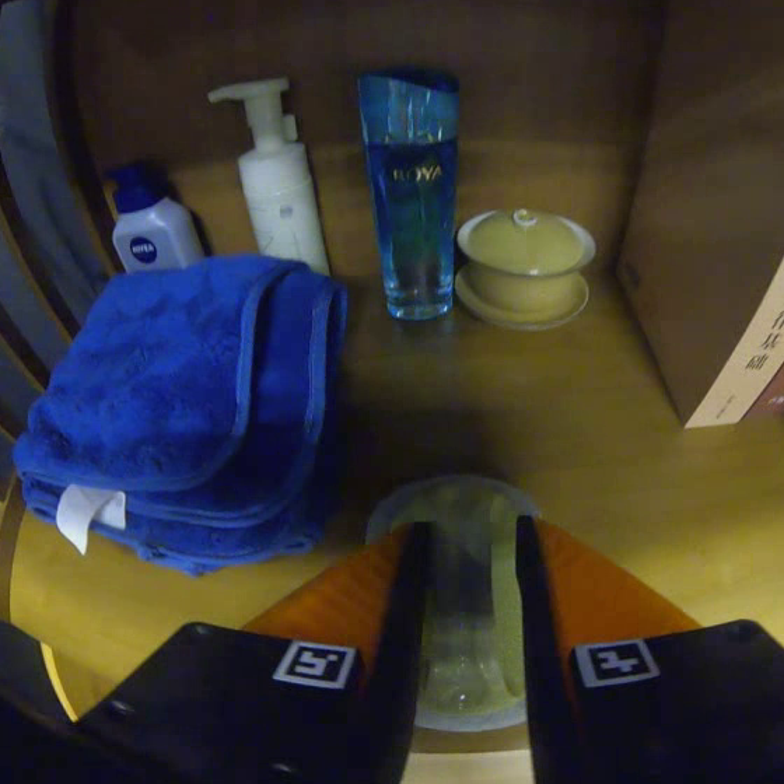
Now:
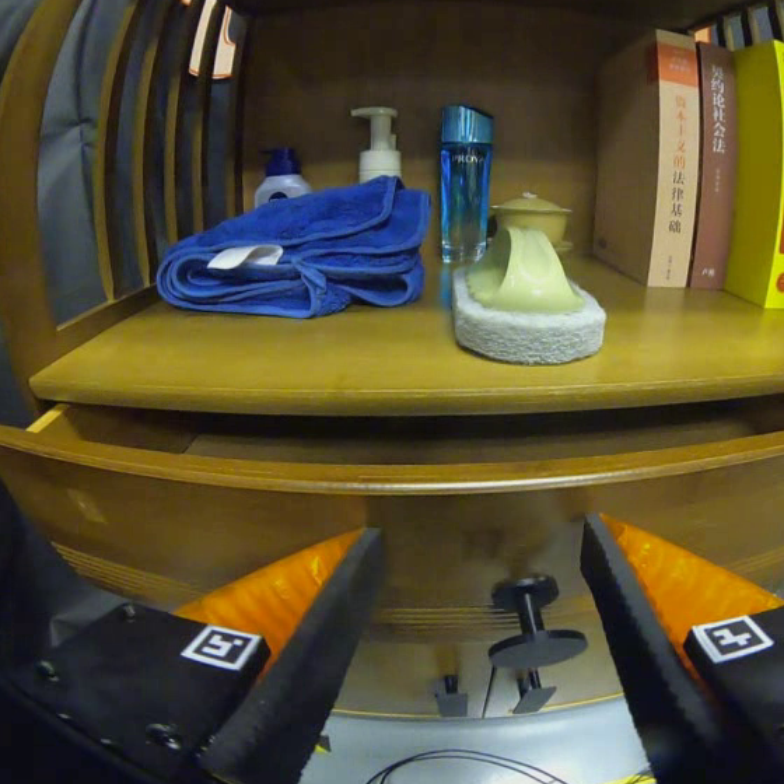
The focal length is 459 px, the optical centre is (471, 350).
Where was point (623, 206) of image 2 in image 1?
[682, 264]
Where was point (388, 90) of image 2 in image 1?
[278, 42]
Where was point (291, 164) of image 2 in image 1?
[148, 189]
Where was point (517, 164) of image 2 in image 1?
[504, 145]
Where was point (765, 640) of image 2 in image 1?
on the gripper
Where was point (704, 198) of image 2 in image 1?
out of view
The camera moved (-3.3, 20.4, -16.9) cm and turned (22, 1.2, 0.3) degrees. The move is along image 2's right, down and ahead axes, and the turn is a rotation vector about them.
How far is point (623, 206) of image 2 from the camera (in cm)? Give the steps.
In image 1: (682, 264)
Lens distortion: too large to triangulate
Depth by eye ≈ 42.2 cm
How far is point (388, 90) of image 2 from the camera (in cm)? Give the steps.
In image 1: (278, 42)
Lens distortion: too large to triangulate
Depth by eye ≈ 43.4 cm
